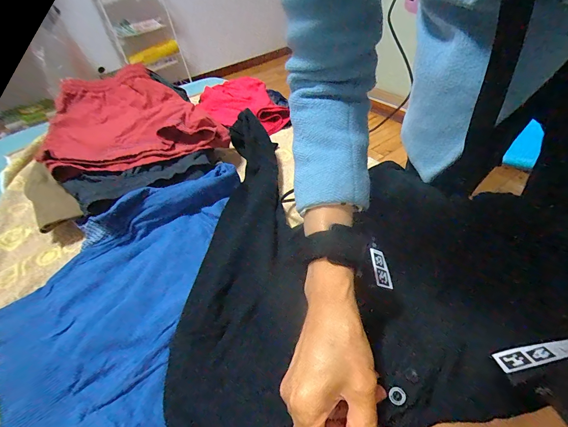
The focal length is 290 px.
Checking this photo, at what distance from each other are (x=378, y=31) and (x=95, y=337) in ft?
1.39

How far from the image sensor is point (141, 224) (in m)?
0.43

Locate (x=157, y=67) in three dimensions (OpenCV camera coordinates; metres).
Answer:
(-0.820, -0.948, 1.896)

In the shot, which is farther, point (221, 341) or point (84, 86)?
point (84, 86)

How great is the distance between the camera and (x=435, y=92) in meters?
0.42

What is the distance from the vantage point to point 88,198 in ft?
1.40

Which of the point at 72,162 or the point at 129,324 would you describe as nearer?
the point at 129,324

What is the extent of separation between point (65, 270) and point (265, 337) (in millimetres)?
302

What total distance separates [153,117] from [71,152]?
0.502ft

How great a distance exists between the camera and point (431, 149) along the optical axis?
463 millimetres

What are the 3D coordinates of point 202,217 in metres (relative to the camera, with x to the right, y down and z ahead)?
(-0.128, 0.006, 0.455)

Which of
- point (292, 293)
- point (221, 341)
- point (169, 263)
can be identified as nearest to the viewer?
point (221, 341)

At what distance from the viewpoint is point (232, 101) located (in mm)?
800

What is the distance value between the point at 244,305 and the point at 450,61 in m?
0.41

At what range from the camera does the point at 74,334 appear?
0.33m

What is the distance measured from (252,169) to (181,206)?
14.2cm

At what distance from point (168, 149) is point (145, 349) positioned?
1.082ft

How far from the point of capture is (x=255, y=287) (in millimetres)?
346

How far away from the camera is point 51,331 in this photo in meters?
0.34

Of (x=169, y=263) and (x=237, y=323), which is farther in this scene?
(x=169, y=263)

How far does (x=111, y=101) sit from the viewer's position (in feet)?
2.15

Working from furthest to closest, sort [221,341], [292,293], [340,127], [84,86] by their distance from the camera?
[84,86]
[292,293]
[221,341]
[340,127]

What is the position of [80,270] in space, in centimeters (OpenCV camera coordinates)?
(-27.8, 7.8, 39.9)
